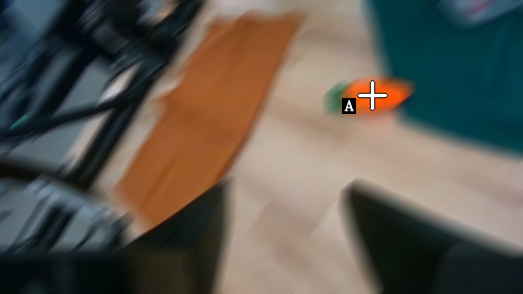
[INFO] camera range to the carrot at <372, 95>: 314 millimeters
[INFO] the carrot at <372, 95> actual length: 92 millimeters
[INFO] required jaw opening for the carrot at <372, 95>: 36 millimeters
